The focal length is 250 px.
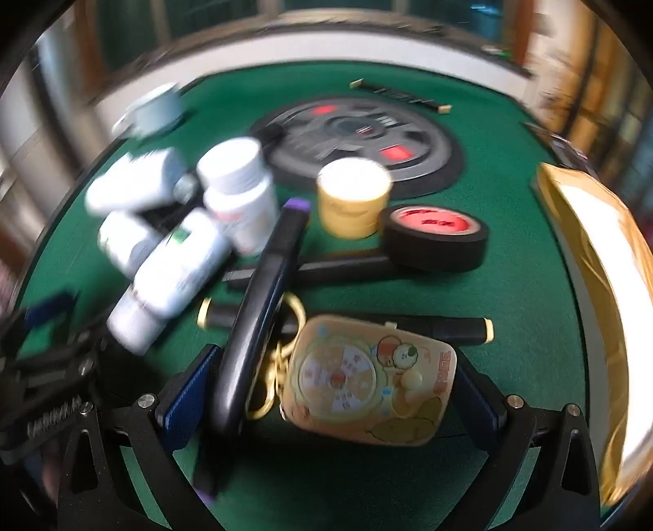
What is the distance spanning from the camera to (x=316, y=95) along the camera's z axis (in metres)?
0.30

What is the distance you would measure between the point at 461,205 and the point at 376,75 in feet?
1.27

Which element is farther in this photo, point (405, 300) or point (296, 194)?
point (296, 194)

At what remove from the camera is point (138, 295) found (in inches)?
4.37

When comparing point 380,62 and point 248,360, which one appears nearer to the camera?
point 248,360

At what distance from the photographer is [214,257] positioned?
0.441 ft

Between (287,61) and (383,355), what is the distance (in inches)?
27.14

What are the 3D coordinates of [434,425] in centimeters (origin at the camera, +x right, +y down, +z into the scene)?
(4.2, 5.9, 8.0)

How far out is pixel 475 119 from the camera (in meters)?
0.28

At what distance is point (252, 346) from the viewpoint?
99mm

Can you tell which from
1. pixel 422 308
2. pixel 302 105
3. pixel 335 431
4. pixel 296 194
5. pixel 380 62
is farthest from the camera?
pixel 380 62

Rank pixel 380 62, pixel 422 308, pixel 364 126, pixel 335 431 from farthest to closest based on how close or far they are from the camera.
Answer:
pixel 380 62 → pixel 364 126 → pixel 422 308 → pixel 335 431

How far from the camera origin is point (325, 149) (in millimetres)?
209

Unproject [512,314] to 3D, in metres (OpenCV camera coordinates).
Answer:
(0.119, 0.025, 0.129)

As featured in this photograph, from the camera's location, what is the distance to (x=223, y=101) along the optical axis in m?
0.32

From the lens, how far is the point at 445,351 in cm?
8.7

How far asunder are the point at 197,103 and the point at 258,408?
0.48m

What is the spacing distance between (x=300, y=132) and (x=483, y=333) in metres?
0.24

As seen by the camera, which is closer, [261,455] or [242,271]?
[261,455]

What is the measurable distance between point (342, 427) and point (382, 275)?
0.09m

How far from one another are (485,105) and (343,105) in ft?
1.01

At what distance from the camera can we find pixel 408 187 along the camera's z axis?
183 mm

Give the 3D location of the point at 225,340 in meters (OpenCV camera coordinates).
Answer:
(-0.056, 0.035, 0.126)
